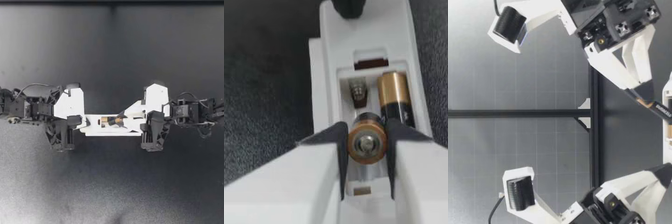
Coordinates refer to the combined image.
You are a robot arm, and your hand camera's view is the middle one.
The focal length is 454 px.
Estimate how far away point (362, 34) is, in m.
0.213
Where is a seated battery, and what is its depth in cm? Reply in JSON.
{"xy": [395, 102], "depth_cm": 19.7}
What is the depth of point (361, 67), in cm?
20.8
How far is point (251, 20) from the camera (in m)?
0.257
